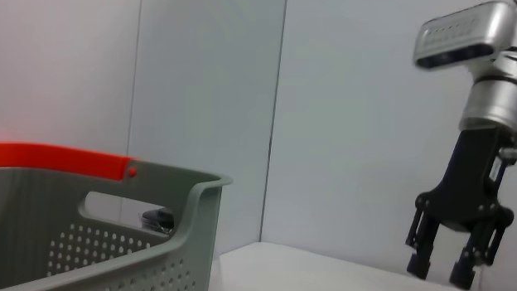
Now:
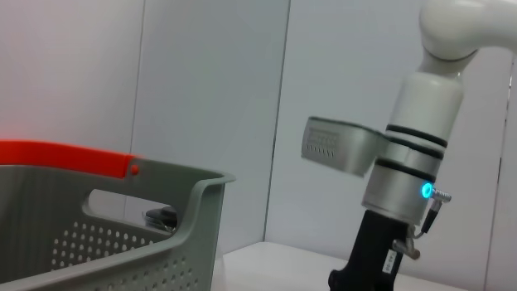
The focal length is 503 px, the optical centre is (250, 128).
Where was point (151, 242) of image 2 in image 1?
[148, 244]
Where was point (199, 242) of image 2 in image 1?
[196, 245]
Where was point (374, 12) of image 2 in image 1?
[370, 12]
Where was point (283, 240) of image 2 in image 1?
[280, 240]
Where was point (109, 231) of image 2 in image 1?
[106, 233]
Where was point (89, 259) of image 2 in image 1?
[85, 261]
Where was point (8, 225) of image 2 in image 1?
[5, 228]
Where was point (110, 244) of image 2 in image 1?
[107, 246]
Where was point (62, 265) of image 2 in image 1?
[59, 267]
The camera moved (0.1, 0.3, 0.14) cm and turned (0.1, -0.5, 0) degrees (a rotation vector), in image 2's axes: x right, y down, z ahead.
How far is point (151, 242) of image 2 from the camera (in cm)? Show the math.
Same point in image 1: (148, 244)
Lens distortion: small
Corrected for the turn = (148, 244) rotated by (-0.1, 0.5, 0) degrees = (153, 245)
Parallax in y = 245 - 242 = 3 px, too small to triangulate
Estimated depth ≈ 45.9 cm
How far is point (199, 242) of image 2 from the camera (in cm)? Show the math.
Same point in image 1: (196, 245)
Lens distortion: small
Corrected for the turn = (196, 245) rotated by (-0.1, 0.5, 0) degrees = (200, 246)
Parallax in y = 246 - 242 = 4 px, too small to triangulate
Estimated depth ≈ 36.2 cm
